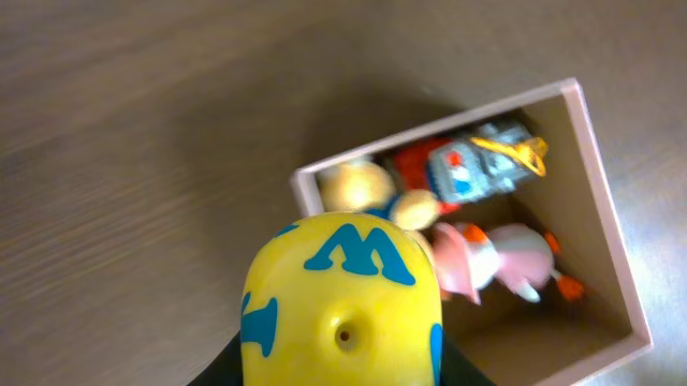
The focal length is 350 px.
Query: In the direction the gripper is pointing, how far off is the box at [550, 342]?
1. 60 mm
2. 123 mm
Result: 2
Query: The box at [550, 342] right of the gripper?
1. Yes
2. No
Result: 1
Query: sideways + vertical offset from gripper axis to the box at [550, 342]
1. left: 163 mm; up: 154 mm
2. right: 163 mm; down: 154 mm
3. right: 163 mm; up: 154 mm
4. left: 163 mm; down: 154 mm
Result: 2
